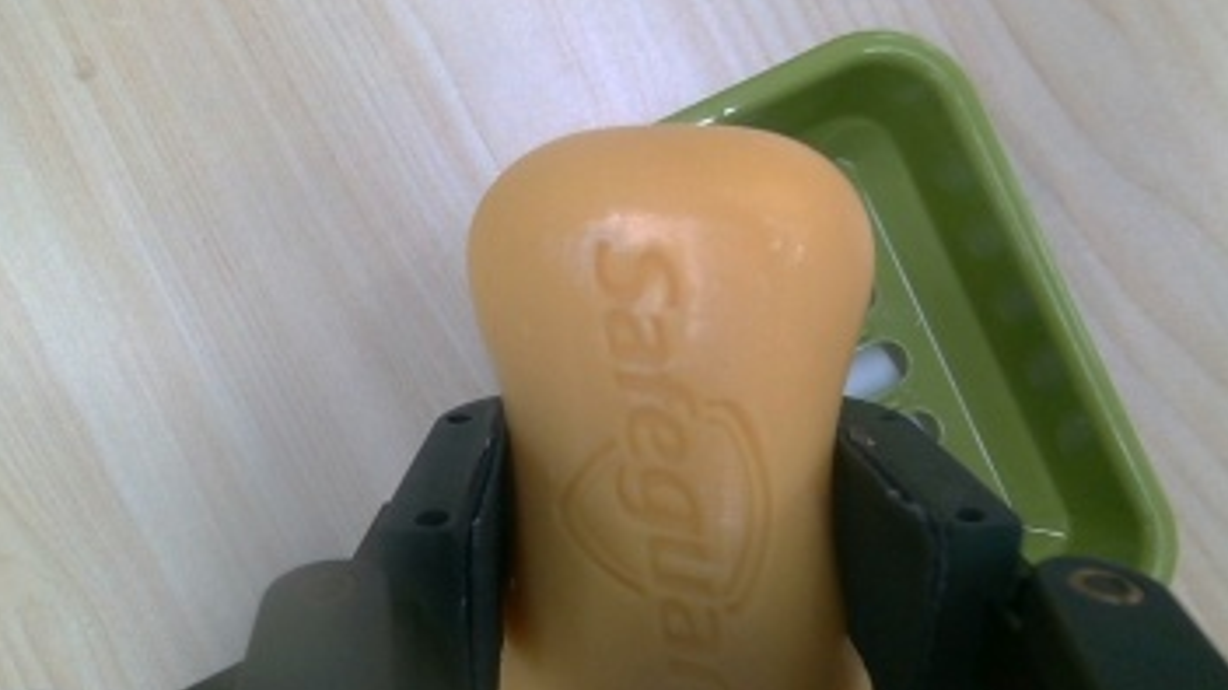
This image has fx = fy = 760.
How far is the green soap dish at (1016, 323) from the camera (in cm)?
14.9
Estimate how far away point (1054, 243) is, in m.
0.18
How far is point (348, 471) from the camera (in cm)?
18.7
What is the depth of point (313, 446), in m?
0.19
